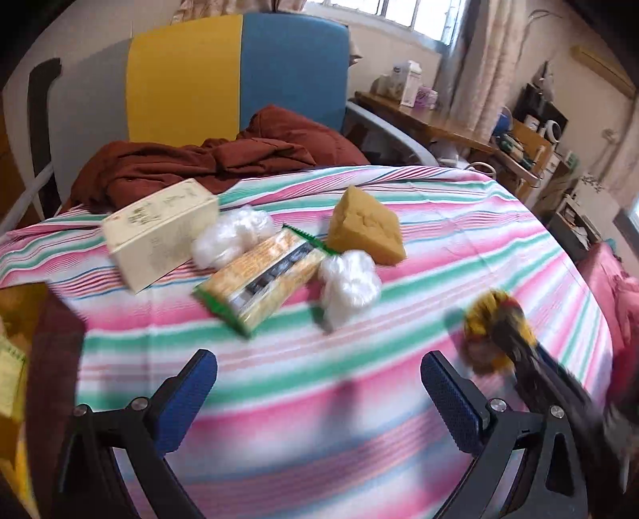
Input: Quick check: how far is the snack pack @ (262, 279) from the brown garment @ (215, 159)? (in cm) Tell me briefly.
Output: The distance is about 19.6 cm.
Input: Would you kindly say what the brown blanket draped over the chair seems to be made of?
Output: It seems to be made of soft fabric.
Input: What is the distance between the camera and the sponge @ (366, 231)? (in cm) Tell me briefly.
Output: Looks like 20.0 cm.
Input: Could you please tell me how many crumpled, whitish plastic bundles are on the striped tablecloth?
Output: Two plastic bundles
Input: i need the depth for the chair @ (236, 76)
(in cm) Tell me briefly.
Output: 52.2 cm, roughly.
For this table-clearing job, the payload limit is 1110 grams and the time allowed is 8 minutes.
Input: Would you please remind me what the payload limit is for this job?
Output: The payload limit is 1110 grams.
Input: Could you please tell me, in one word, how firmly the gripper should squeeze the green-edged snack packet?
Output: Gently
